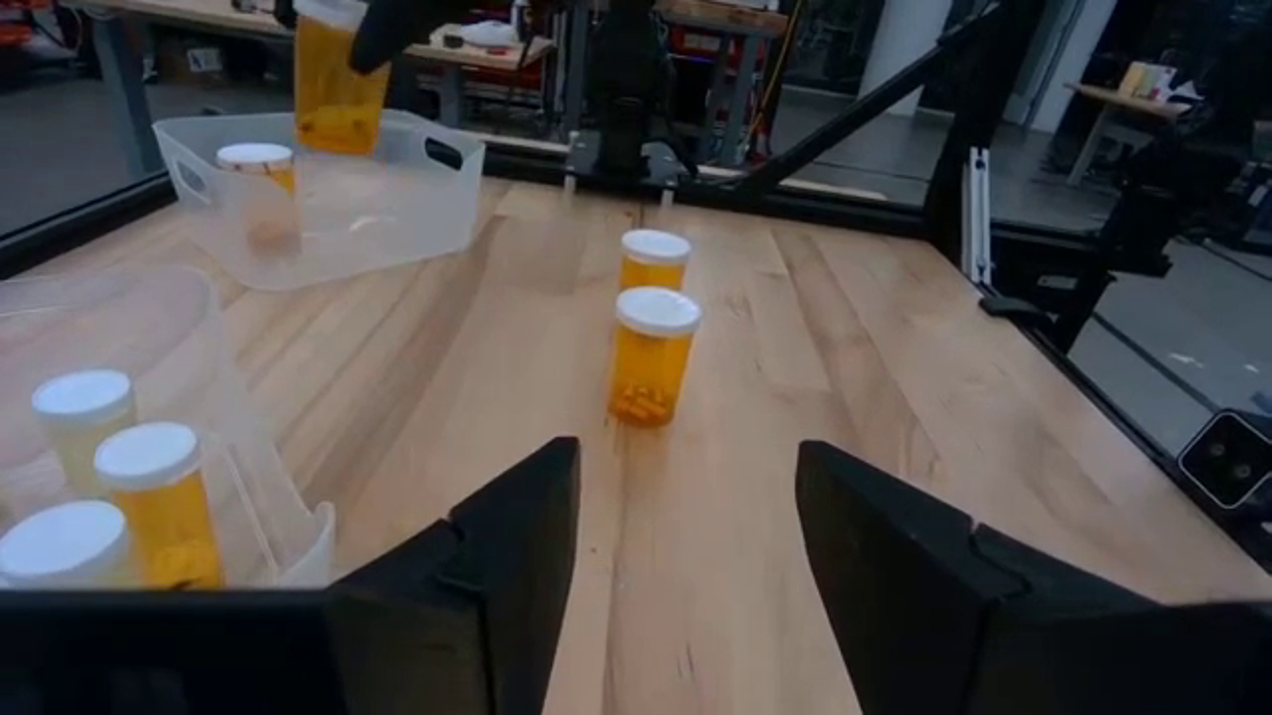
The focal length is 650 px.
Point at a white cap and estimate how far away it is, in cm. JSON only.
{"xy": [660, 310], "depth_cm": 33.3}
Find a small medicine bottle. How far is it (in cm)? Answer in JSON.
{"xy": [82, 404], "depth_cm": 21.4}
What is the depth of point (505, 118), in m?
3.158
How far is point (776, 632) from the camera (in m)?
0.254
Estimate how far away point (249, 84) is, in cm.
348.8
